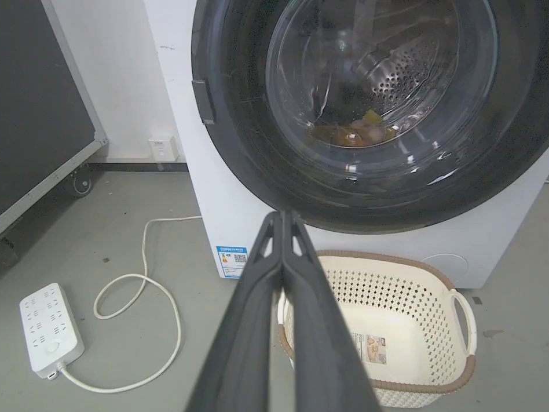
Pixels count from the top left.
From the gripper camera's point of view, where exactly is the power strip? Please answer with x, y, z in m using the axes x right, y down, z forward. -0.503, 0.312, 0.591
